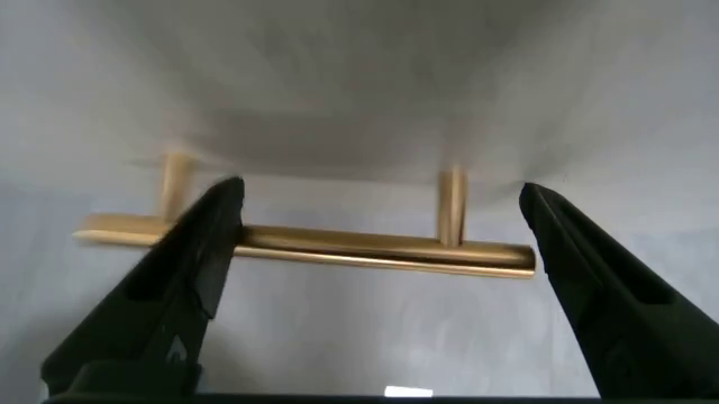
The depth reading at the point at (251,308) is fifty-four centimetres.
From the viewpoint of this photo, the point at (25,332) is fifty-five centimetres away.
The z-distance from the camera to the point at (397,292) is fifty-four centimetres.
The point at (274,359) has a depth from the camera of fifty-three centimetres.
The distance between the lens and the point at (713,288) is fifty-two centimetres.
